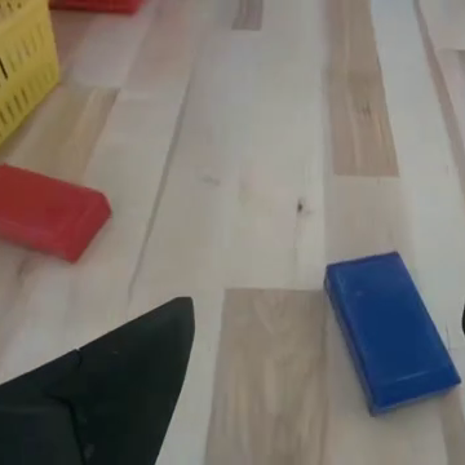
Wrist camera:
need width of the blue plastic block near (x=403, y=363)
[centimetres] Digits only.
3.5

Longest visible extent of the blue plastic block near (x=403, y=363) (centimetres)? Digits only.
6.0

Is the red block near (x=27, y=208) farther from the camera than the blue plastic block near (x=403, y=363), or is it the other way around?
red block

